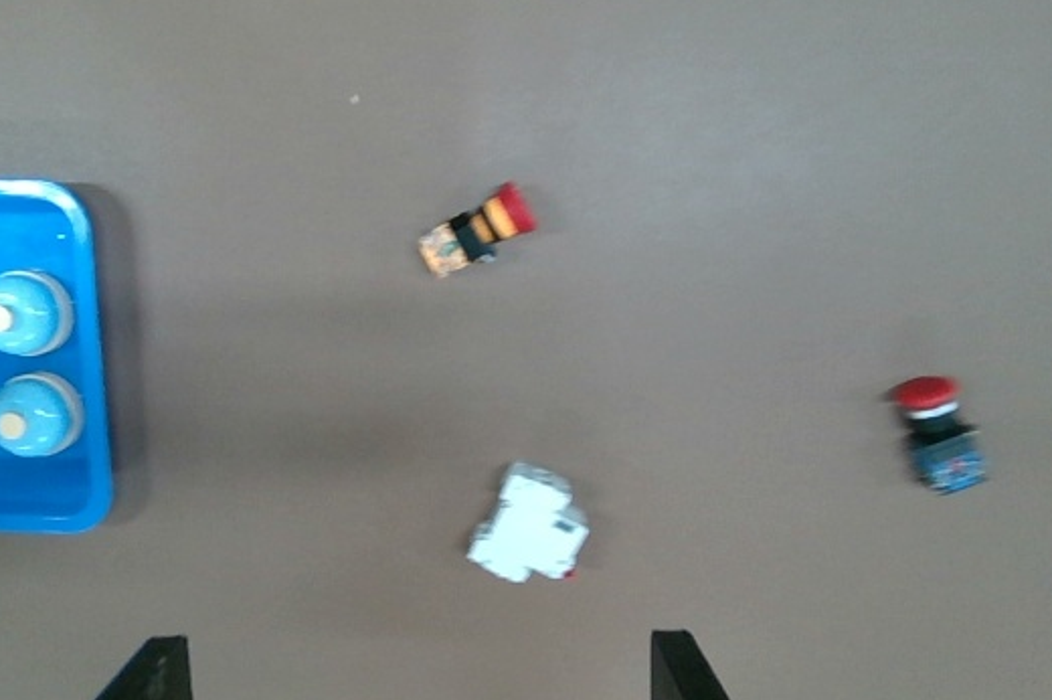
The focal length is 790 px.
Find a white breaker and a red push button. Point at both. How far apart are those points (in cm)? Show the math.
White breaker: at (529, 525), depth ≈ 56.4 cm
Red push button: at (935, 433), depth ≈ 54.6 cm
Difference across the image ≈ 29.3 cm
Depth difference = 56.4 - 54.6 = 1.8 cm
Straight-line distance = √(difference across the image² + depth difference²) = √(29.3² + 1.8²) = 29.4 cm
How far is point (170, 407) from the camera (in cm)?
60.0
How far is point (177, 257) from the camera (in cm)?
57.8
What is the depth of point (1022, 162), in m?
0.528
